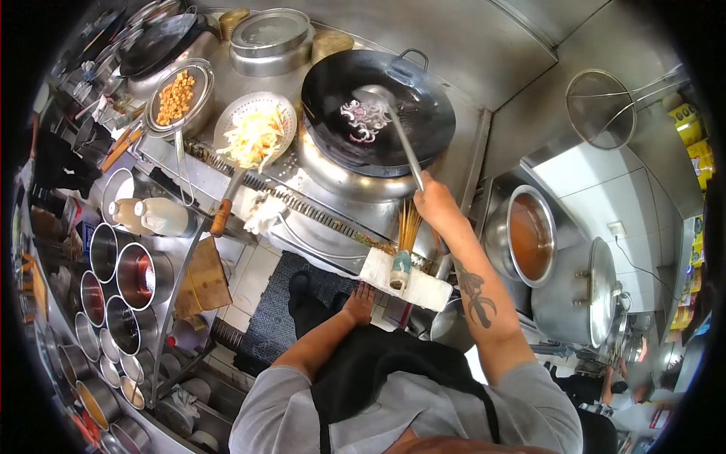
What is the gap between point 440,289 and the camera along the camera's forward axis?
2.179 ft

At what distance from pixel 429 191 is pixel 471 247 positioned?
0.129 m

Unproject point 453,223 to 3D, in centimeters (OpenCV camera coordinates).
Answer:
(15.1, -1.3, 37.8)

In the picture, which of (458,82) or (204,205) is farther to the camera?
(204,205)

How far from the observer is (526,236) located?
2.462ft

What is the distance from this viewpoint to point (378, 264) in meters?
0.616

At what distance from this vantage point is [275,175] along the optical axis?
0.678 m

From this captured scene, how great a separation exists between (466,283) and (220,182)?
66.7 centimetres

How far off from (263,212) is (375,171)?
0.317 m

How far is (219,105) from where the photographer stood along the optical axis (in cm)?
59.3

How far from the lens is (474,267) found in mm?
356

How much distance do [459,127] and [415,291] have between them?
73.5 centimetres

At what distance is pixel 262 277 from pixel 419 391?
1.213 metres

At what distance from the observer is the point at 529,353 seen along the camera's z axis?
0.256 m

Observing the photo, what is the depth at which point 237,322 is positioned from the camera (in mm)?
1159

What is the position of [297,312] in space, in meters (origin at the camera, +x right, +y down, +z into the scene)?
(-0.317, 0.379, 1.013)

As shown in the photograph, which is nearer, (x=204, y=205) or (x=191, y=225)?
(x=191, y=225)

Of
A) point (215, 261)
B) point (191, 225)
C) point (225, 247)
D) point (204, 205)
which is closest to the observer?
point (191, 225)

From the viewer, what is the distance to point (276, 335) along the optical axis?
1183 mm

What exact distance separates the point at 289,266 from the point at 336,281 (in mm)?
307

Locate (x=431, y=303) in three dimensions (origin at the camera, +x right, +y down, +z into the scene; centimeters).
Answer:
(19.8, 21.5, 64.9)

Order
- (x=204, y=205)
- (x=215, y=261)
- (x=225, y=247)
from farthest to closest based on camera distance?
(x=204, y=205) → (x=225, y=247) → (x=215, y=261)
